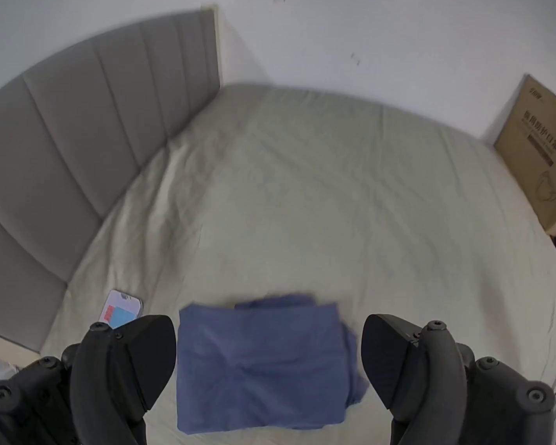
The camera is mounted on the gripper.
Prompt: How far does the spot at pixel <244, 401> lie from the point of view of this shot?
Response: 219 millimetres

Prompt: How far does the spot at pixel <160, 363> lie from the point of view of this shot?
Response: 73 millimetres

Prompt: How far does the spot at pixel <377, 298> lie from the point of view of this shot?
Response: 336 millimetres

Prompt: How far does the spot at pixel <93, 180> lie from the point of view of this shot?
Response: 352 millimetres

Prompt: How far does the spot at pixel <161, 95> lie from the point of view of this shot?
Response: 497 millimetres

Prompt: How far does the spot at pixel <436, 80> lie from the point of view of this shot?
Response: 694 millimetres

